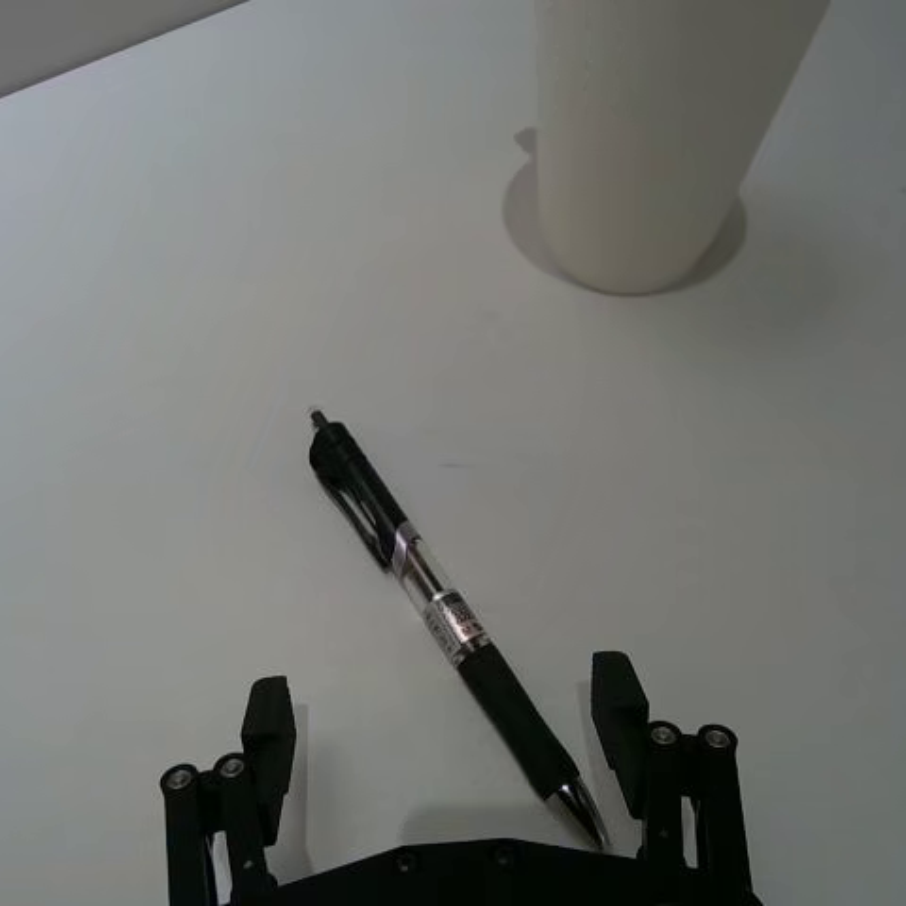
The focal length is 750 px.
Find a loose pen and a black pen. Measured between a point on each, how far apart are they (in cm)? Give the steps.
Loose pen: pixel (408, 565), depth: about 23.1 cm
Black pen: pixel (438, 608), depth: about 22.2 cm
Difference across the image: about 1.5 cm
Depth difference = 23.1 - 22.2 = 0.9 cm
Straight-line distance = sqrt(difference across the image^2 + depth difference^2) = sqrt(1.5^2 + 0.9^2) = 1.7 cm
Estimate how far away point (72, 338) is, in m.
0.29
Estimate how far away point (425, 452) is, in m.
0.26
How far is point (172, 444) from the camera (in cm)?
26.8
